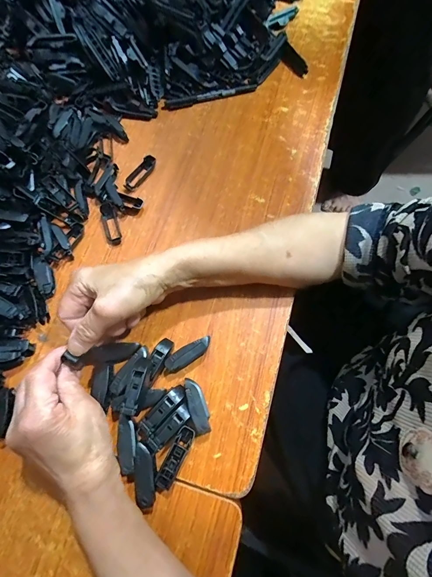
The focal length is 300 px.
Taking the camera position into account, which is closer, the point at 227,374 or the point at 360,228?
the point at 360,228

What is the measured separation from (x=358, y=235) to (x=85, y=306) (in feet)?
0.901

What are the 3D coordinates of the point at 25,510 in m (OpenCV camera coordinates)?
(-0.187, 0.217, 0.295)

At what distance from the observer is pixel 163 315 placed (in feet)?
1.133

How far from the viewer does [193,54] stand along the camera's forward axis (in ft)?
1.430

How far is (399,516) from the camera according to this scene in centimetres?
20.9

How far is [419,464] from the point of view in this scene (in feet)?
0.705

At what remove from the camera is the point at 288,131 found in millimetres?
427

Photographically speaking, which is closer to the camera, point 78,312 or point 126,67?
point 78,312

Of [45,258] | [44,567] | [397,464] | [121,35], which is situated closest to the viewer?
[397,464]

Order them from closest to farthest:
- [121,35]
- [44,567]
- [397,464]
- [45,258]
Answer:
[397,464] → [44,567] → [45,258] → [121,35]

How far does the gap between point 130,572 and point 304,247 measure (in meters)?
0.313

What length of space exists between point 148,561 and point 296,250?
0.970 feet

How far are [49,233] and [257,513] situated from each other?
0.568 metres

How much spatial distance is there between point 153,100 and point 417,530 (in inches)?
21.18

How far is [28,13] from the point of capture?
44.5 centimetres

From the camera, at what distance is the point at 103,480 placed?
0.254 meters

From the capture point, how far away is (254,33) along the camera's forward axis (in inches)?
17.75

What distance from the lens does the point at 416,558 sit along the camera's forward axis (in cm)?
18.4

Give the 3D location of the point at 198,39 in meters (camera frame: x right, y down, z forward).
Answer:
(-0.025, -0.355, 0.429)

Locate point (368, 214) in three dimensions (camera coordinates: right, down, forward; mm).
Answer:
(151, -73, 297)

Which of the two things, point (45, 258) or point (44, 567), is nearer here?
point (44, 567)

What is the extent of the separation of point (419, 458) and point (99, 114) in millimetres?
527
